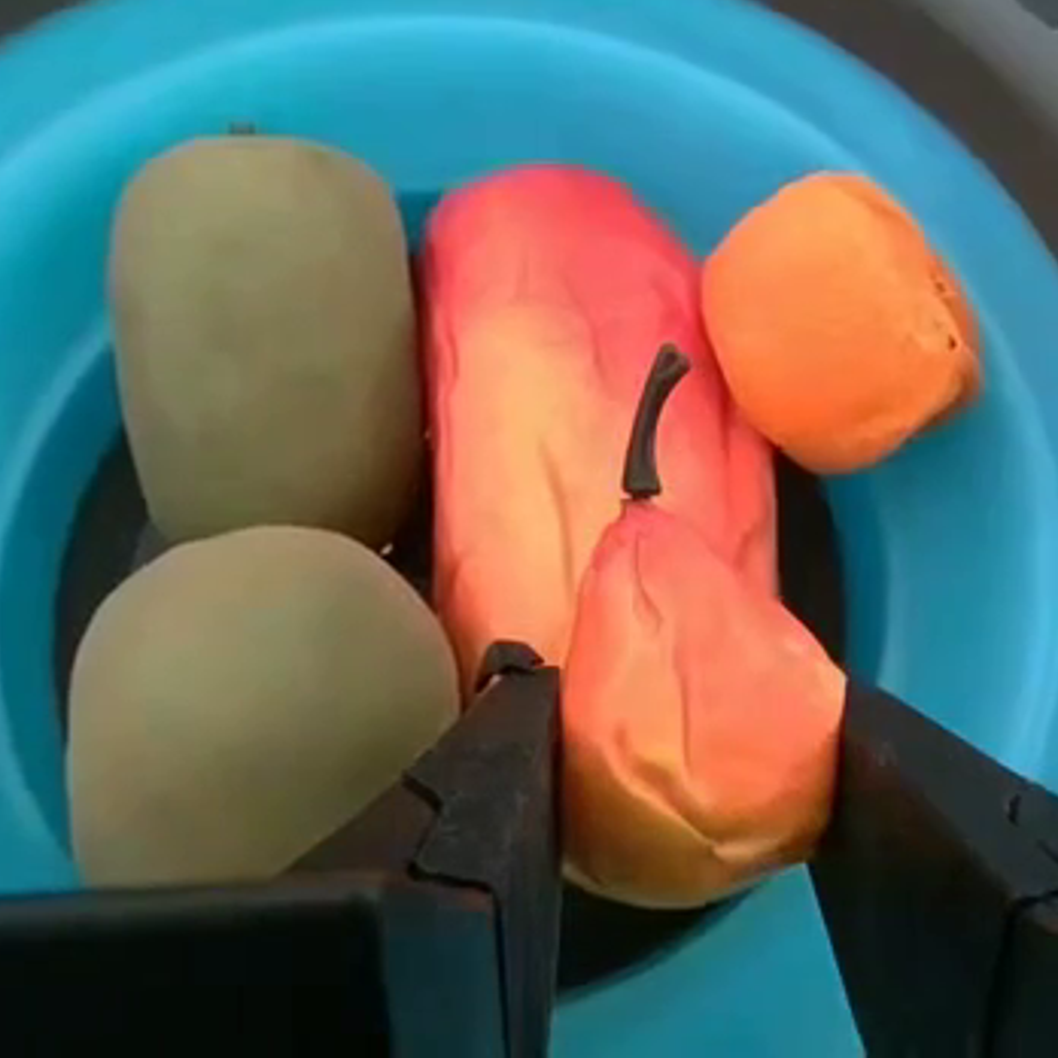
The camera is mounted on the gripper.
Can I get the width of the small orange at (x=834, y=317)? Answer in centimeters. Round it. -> 3
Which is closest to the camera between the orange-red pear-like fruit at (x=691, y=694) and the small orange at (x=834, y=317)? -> orange-red pear-like fruit
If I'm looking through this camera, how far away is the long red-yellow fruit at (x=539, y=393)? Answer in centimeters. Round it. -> 14
